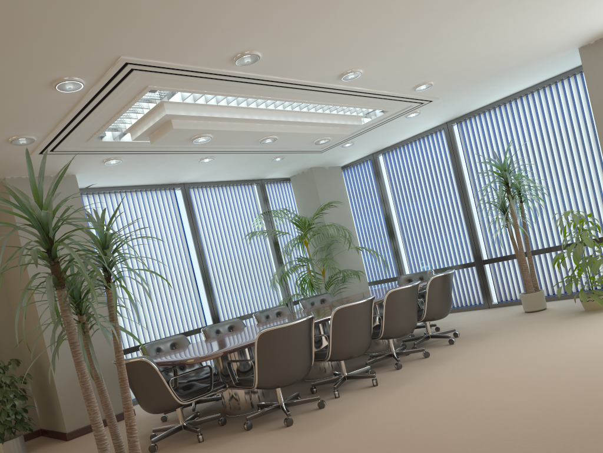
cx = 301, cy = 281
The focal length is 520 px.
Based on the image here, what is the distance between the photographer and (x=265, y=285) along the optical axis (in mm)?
9119

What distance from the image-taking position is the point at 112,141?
544cm

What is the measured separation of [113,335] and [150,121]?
10.1 feet

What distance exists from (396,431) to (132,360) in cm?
225

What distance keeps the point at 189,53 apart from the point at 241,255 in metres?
5.17

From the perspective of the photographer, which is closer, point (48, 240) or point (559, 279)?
point (48, 240)

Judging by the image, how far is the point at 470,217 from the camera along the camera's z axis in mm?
8250

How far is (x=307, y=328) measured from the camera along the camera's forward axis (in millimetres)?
4528

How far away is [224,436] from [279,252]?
16.9ft

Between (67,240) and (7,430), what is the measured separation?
7.22 ft

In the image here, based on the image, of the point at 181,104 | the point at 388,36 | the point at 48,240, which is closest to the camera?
the point at 48,240

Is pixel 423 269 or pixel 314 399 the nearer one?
pixel 314 399

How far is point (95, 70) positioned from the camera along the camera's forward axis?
3.85 metres

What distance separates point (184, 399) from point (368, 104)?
407 cm

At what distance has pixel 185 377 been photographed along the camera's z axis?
231 inches

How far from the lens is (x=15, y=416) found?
5586 millimetres

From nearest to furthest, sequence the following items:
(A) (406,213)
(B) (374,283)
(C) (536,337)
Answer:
1. (C) (536,337)
2. (A) (406,213)
3. (B) (374,283)

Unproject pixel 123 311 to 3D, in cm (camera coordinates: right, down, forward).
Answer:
(-250, 41, 732)

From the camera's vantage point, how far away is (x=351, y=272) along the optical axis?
8.05 m

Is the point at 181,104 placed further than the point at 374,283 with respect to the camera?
No

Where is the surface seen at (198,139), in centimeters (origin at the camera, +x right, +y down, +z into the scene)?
(-107, -148, 539)

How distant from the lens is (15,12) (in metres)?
2.95

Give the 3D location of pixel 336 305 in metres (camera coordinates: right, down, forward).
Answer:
(0.43, 0.29, 6.43)
